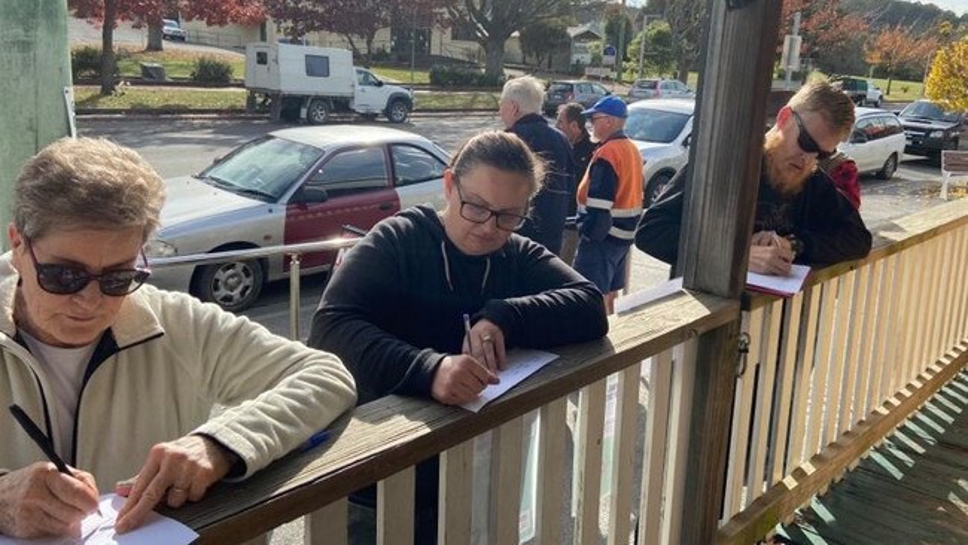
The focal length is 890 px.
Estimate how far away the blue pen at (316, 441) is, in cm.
148.1
